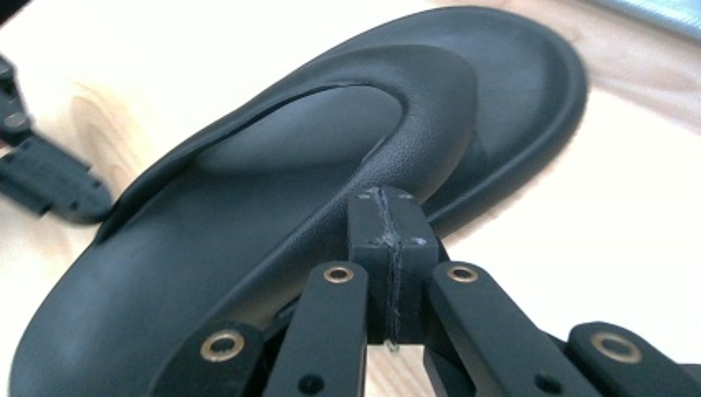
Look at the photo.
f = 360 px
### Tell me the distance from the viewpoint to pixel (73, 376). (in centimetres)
16 centimetres

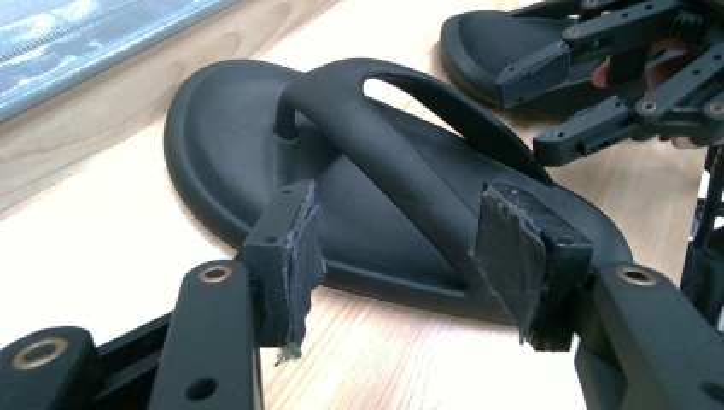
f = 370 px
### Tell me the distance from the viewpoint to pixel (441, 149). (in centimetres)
23 centimetres

